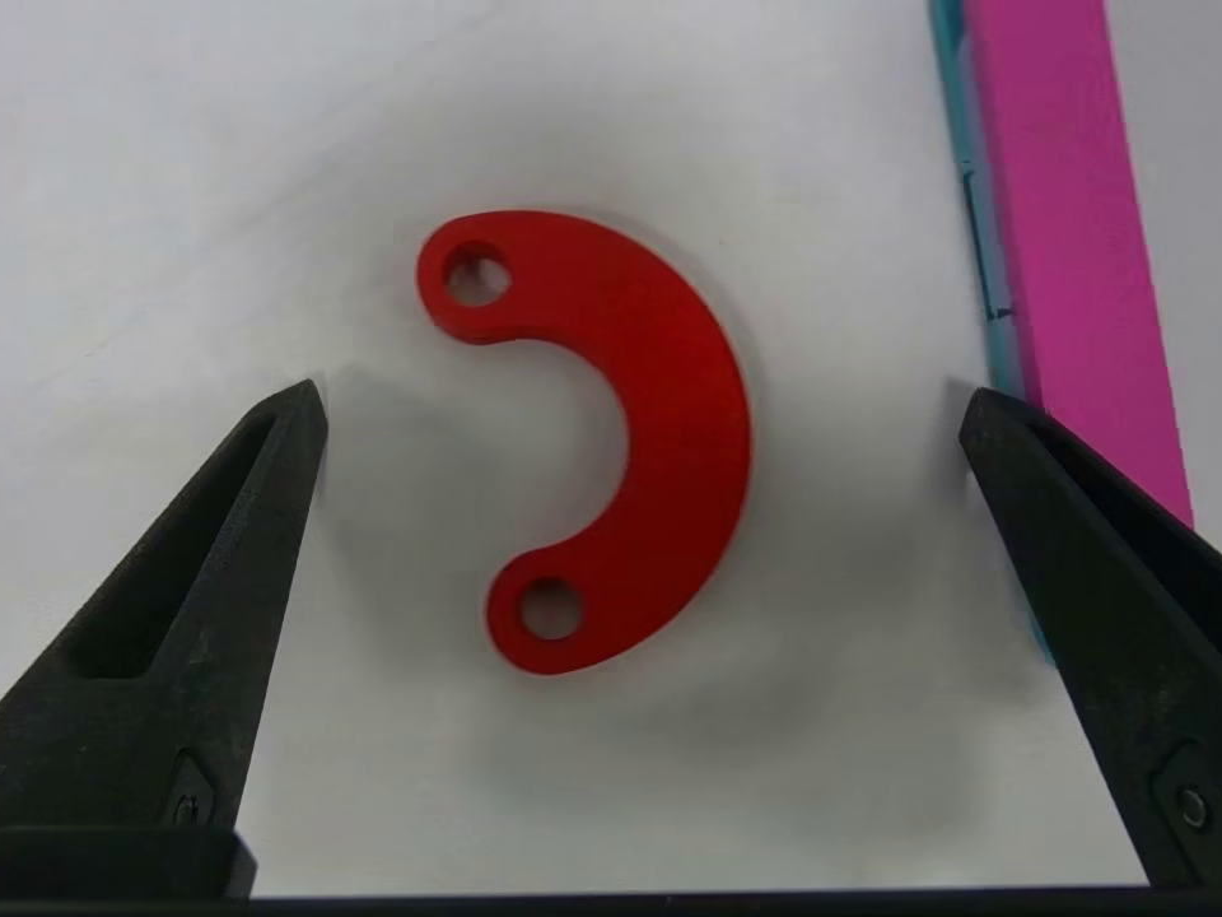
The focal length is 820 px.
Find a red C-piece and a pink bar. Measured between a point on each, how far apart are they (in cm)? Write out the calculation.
Red C-piece: pixel (600, 301), depth ≈ 12.3 cm
Pink bar: pixel (1040, 46), depth ≈ 12.3 cm
Offset across the image ≈ 7.7 cm
Depth offset = 12.3 - 12.3 = 0.0 cm
Distance = sqrt(offset across the image^2 + depth offset^2) = sqrt(7.7^2 + 0.0^2) = 7.7 cm
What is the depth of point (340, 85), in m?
0.132
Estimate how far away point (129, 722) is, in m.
0.069
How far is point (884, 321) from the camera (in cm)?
13.1
